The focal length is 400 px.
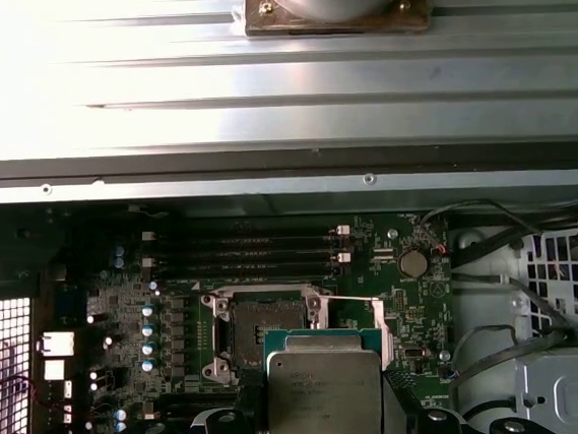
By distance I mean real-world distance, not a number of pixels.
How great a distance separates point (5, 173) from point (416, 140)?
0.28 metres

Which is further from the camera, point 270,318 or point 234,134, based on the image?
point 234,134

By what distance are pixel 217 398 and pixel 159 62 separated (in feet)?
0.92

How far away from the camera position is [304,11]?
337 millimetres

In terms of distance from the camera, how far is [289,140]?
0.34 metres

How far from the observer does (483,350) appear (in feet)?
1.01

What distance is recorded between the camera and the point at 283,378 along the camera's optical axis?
5.72 inches

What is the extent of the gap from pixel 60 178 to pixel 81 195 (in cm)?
1.2

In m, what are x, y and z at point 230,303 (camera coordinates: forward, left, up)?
(0.310, 0.045, -0.067)

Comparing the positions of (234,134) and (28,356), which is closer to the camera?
(28,356)

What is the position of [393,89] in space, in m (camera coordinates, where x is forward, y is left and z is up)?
(0.338, -0.088, 0.107)

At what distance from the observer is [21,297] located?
0.899 feet

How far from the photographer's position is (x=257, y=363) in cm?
30.3

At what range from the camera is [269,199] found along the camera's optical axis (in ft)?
0.85

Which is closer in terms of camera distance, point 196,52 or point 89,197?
point 89,197

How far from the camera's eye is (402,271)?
1.005 ft

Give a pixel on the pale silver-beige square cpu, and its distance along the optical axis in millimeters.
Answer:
(325,400), 142 millimeters

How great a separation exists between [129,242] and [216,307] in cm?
8.8
